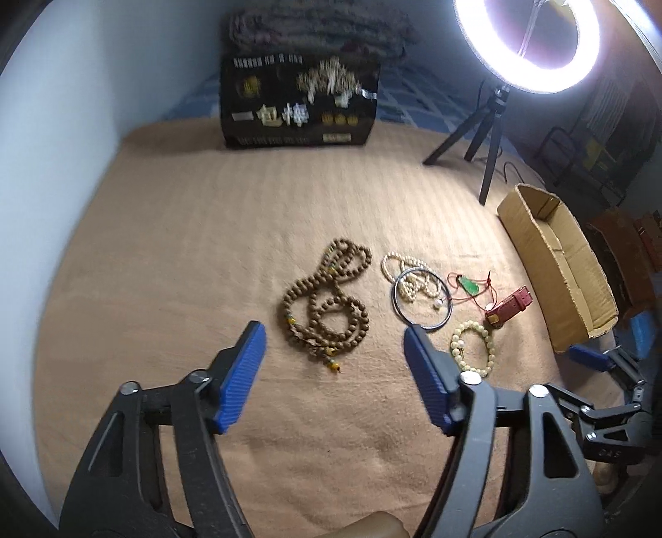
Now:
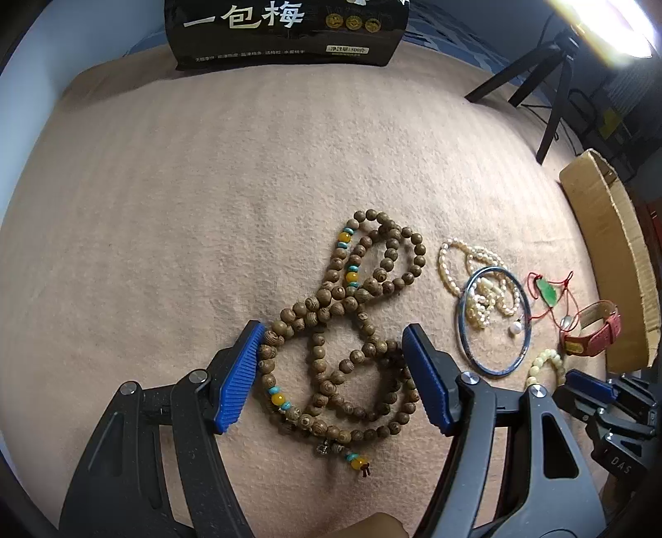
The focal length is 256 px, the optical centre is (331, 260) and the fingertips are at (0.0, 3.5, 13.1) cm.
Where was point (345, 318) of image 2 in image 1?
[328, 287]
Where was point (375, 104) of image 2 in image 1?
[352, 177]
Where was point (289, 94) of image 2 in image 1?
[299, 171]
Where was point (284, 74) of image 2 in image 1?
[296, 156]
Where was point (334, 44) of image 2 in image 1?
[328, 133]
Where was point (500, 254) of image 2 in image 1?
[426, 262]
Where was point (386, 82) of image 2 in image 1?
[362, 160]
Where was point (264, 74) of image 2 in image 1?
[284, 156]
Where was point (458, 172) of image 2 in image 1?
[401, 216]
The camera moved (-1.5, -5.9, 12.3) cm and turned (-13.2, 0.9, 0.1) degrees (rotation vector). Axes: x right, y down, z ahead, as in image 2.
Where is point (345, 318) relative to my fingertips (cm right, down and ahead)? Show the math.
Match in image 1: (328, 287)
Lens distortion: small
With the camera's turn undone = (328, 287) rotated by (13.2, -0.9, -0.1) degrees = (324, 228)
Disparity in y = 228 - 318 = -90 px
Pixels from centre = 228 - 260 = -32 px
Depth = (focal length * move down - pixels from centre * move ahead) / disparity = (256 * (-5.9) - (-32) * 12.3) / (-90) = (-1510.4 - (-393.6)) / (-90) = -1116.8 / (-90) = 12.4 cm
Right of the camera = (x - centre x) * depth / focal length = (345 - 331) * 12.4 / 256 = 0.7 cm
Down from the camera = (y - centre y) * depth / focal length = (318 - 260) * 12.4 / 256 = 2.8 cm
Offset = (right, down, depth) - fingertips = (0.7, 2.8, 12.4) - (0.0, 3.5, 13.1) = (0.7, -0.7, -0.7) cm
Between the fingers? yes
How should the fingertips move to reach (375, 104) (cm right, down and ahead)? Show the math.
Match in image 1: (352, 177)
Lens distortion: too large to triangulate
Depth by eye: about 18.8 cm
Right of the camera: about 3.8 cm
Down from the camera: about -13.4 cm
Offset = (right, down, depth) - fingertips = (3.8, -13.4, 18.8) - (0.0, 3.5, 13.1) = (3.8, -16.9, 5.7) cm
Between the fingers? no
